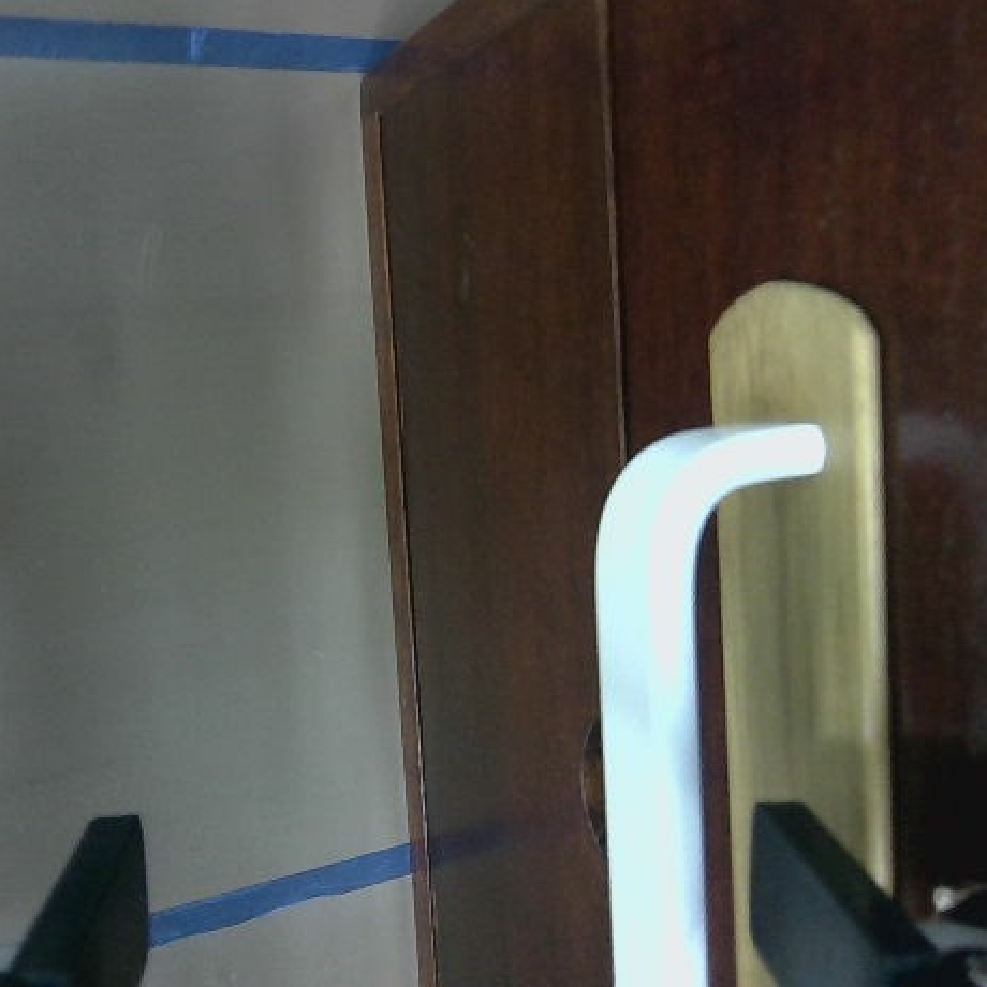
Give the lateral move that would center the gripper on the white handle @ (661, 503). Right: 28 mm
